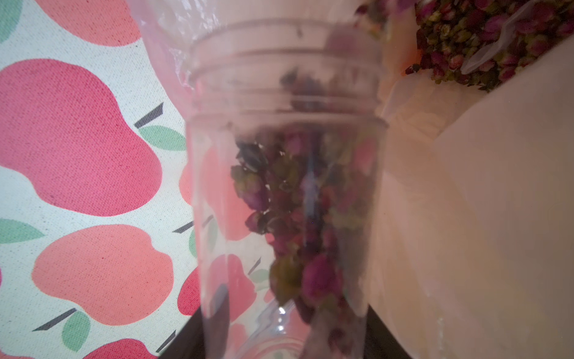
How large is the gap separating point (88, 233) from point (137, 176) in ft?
0.31

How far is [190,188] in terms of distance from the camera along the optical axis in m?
0.33

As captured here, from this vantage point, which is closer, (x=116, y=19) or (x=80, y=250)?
(x=116, y=19)

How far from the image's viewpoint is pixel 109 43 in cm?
23.4

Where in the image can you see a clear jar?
(284, 191)

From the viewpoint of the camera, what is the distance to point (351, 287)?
0.15 m

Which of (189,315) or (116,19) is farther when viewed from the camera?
(189,315)

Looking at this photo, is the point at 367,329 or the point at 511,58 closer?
the point at 367,329

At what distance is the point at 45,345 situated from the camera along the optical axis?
0.29 meters

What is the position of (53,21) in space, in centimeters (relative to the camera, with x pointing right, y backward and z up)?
(-24.5, -20.7, 15.4)

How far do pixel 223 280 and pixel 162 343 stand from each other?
0.46 m

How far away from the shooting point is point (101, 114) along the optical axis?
0.25 meters

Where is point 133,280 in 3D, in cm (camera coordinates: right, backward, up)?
(-24.7, -32.9, -15.2)

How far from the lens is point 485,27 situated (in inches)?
7.03

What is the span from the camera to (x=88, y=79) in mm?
235

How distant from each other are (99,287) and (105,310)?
42 mm

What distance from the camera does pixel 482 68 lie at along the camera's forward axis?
0.608 ft

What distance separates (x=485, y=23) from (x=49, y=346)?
636 mm
